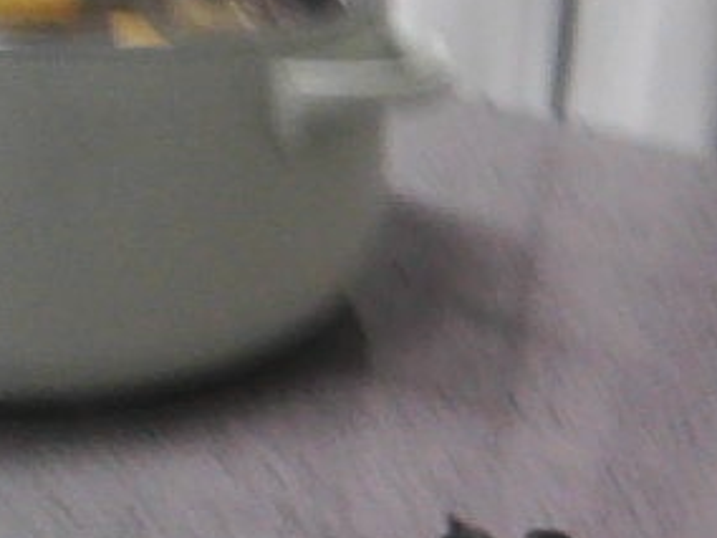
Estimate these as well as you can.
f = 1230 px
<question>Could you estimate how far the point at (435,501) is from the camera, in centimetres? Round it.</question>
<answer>around 39 cm</answer>
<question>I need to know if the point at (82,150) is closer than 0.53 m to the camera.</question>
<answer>yep</answer>
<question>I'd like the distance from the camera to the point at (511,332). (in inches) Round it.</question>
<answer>around 19 in</answer>
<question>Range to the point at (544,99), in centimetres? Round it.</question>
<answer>around 75 cm</answer>
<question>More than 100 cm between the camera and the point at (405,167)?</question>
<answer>nope</answer>
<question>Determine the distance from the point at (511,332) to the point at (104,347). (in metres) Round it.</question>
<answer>around 0.17 m</answer>
